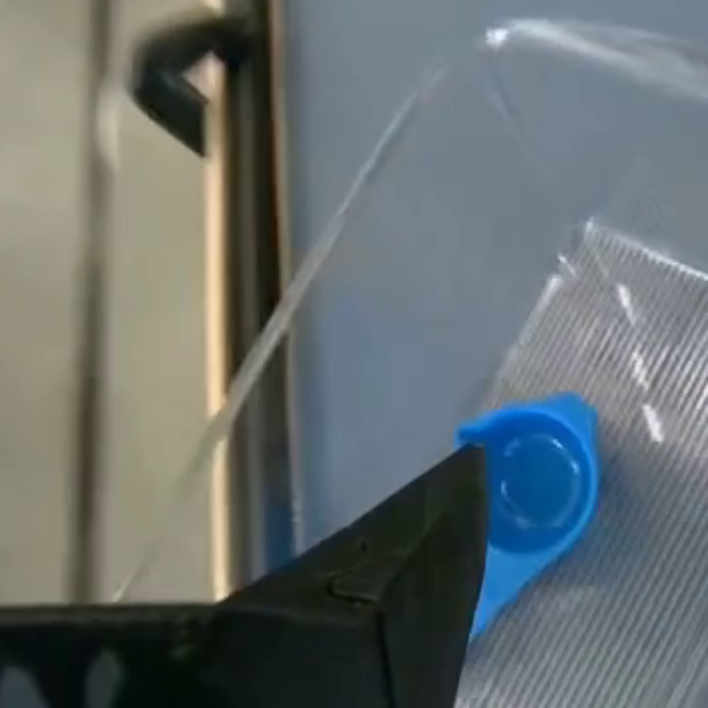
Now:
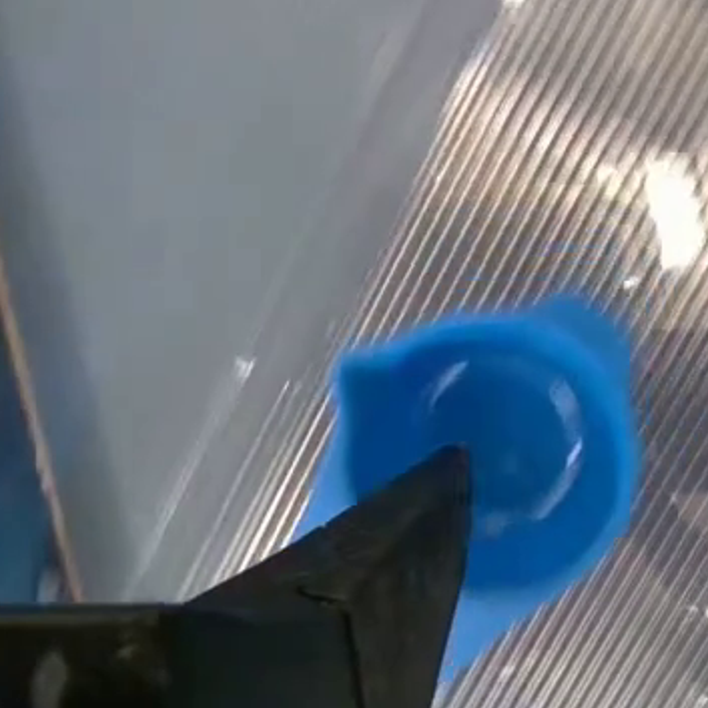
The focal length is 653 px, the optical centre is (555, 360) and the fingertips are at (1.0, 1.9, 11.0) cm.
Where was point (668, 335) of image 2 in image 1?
[634, 438]
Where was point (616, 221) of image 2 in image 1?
[611, 364]
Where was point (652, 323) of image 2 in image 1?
[625, 431]
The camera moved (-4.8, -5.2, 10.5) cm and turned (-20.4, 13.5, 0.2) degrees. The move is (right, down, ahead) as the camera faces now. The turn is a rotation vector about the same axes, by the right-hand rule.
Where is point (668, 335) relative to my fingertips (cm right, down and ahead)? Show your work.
Match in image 1: (634, 438)
Lens distortion: small
With the camera's turn undone = (634, 438) rotated by (20.4, -13.5, -0.2) degrees = (478, 201)
Parallax in x = 478 - 668 = -190 px
Pixels from centre = 478 - 555 = -77 px
Depth = (focal length × move right - pixels from centre × move ahead) / parallax = (653 × (-4.8) - (-77) × 10.5) / (-190) = (-3134.4 - (-808.5)) / (-190) = -2325.9 / (-190) = 12.2 cm
Right of the camera = (x - centre x) × depth / focal length = (668 - 555) × 12.2 / 653 = 2.1 cm
Down from the camera = (y - centre y) × depth / focal length = (335 - 360) × 12.2 / 653 = -0.5 cm
Offset = (right, down, depth) - fingertips = (2.1, -0.5, 12.2) - (1.0, 1.9, 11.0) = (1.1, -2.4, 1.2) cm
Between the fingers? no
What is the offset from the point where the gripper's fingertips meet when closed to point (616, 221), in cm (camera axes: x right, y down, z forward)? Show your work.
Match in image 1: (611, 364)
Lens distortion: small
With the camera's turn undone = (611, 364) rotated by (20.4, -13.5, -0.2) degrees = (453, 120)
Parallax in x = 453 - 616 = -163 px
Pixels from centre = 453 - 555 = -102 px
Depth = (focal length × move right - pixels from centre × move ahead) / parallax = (653 × (-4.8) - (-102) × 10.5) / (-163) = (-3134.4 - (-1071)) / (-163) = -2063.4 / (-163) = 12.7 cm
Right of the camera = (x - centre x) × depth / focal length = (616 - 555) × 12.7 / 653 = 1.2 cm
Down from the camera = (y - centre y) × depth / focal length = (221 - 360) × 12.7 / 653 = -2.7 cm
Offset = (right, down, depth) - fingertips = (1.2, -2.7, 12.7) - (1.0, 1.9, 11.0) = (0.2, -4.6, 1.7) cm
Between the fingers? no
